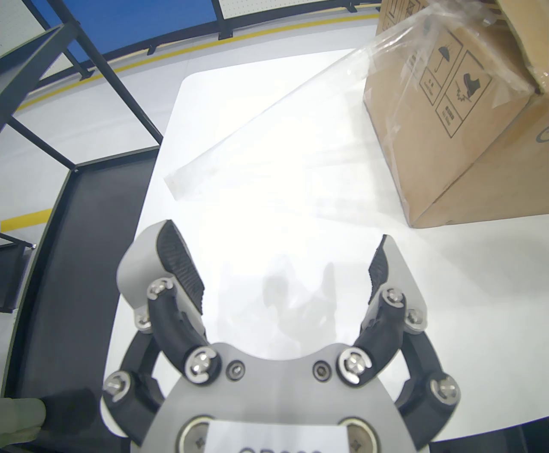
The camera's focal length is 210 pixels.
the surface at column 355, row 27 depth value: 153.7 cm
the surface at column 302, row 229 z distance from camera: 24.7 cm
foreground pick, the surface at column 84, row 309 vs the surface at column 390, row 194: The surface at column 390, row 194
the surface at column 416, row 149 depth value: 19.7 cm
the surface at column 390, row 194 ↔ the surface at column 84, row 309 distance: 65.8 cm
